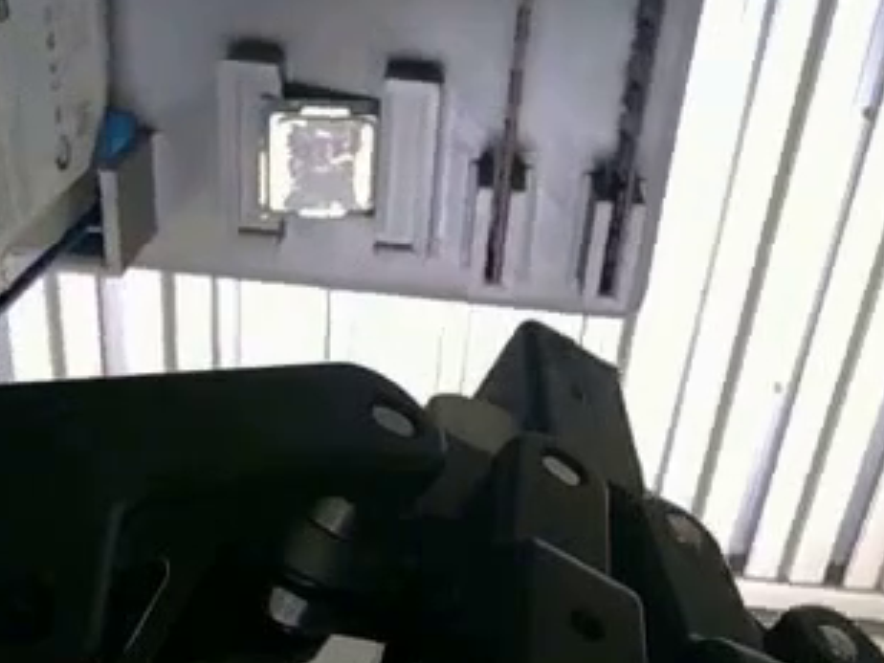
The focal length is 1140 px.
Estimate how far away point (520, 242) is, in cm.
35.5
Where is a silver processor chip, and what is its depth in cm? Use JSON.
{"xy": [320, 142], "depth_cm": 33.9}
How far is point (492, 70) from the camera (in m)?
0.335
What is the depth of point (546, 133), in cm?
34.4
